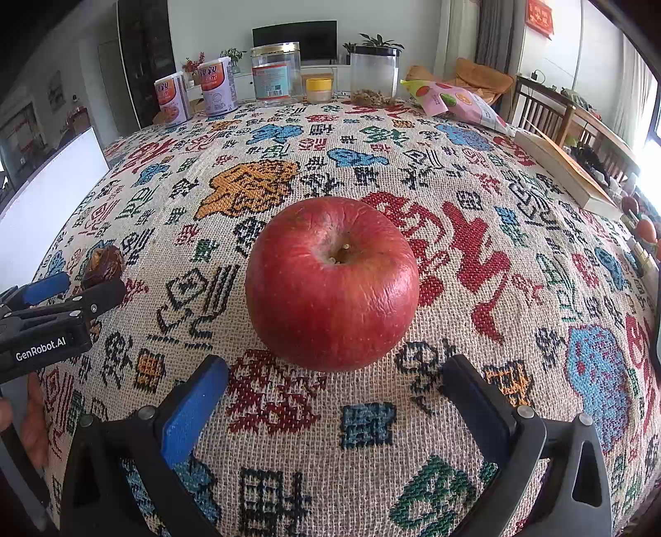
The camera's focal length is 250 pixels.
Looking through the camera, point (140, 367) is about 10 cm away.
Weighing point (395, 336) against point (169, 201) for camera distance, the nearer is point (395, 336).
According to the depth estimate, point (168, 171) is 24 cm from the camera.
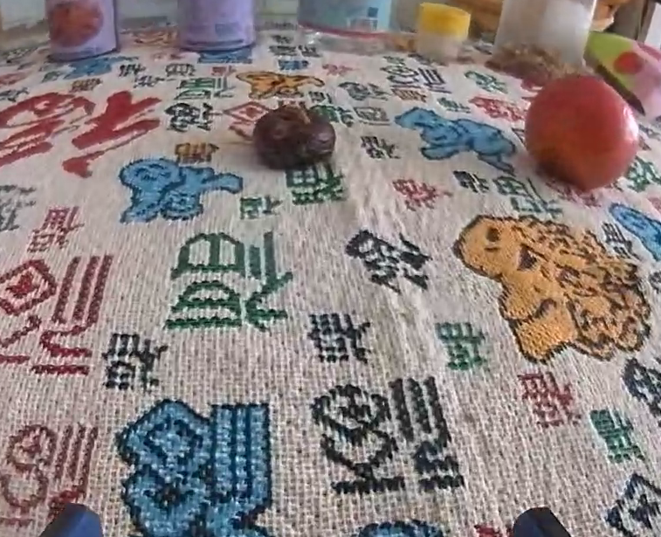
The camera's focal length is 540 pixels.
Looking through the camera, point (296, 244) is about 22 cm away.
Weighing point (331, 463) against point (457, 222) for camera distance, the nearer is point (331, 463).
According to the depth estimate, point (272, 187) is 25 cm from the camera.
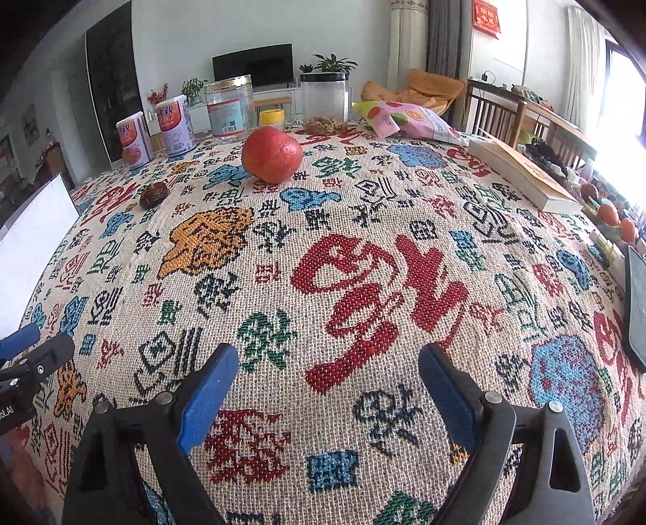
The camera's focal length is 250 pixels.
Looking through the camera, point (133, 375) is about 11 cm away.
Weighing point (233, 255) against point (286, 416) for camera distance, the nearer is point (286, 416).
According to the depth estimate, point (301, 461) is 9 cm from the camera.
